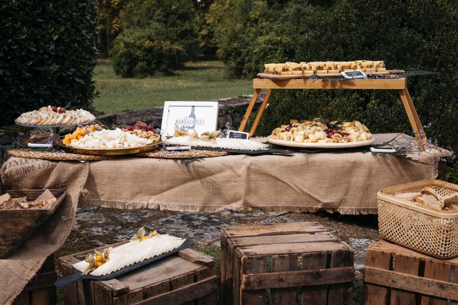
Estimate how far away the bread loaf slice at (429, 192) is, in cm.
307.3
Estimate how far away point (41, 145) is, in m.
3.60
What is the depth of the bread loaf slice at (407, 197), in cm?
304.3
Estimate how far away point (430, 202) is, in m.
2.91
